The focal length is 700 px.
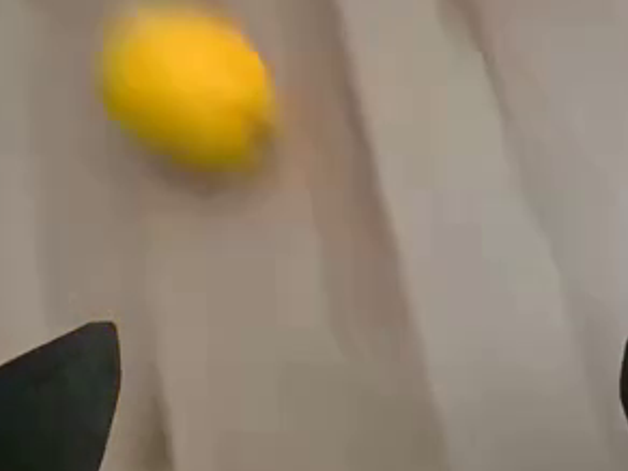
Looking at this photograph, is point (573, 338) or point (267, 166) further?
point (267, 166)

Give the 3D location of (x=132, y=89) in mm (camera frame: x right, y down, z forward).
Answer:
(-59, -48, 228)

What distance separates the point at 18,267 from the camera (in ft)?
0.94

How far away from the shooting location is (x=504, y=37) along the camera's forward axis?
0.779 feet

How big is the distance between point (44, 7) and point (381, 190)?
183 millimetres

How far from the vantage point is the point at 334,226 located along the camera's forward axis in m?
0.24

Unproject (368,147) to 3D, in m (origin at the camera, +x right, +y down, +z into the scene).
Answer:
(0.019, -0.031, 0.245)

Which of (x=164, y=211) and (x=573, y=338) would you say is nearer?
(x=573, y=338)

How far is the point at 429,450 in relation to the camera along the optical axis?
21.7 cm

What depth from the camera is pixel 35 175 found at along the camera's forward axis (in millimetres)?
293

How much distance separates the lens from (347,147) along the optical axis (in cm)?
24.8

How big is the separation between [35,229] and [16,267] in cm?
1.8

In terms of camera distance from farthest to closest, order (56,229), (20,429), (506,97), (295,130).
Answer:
(56,229), (295,130), (506,97), (20,429)

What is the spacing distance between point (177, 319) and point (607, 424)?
0.485 ft

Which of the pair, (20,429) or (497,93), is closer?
(20,429)

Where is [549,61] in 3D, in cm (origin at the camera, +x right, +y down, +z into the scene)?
(7.8, -5.8, 23.1)

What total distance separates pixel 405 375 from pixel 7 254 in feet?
0.57

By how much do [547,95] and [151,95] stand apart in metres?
0.13

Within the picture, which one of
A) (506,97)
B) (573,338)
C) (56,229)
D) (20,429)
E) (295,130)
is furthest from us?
(56,229)

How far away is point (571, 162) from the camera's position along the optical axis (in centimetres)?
22.1

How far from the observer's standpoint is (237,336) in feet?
0.81

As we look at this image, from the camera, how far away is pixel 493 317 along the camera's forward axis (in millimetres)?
219

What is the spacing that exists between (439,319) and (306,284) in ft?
0.16
